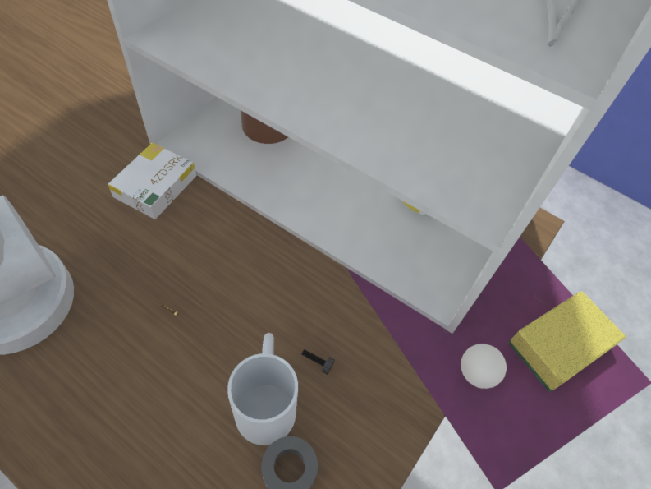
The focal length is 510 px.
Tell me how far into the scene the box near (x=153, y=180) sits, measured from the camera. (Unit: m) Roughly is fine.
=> 0.69 metres
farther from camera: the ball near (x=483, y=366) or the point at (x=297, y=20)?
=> the point at (x=297, y=20)
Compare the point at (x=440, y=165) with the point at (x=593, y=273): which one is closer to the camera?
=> the point at (x=440, y=165)
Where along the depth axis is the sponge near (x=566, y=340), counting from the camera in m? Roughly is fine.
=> 0.60 metres
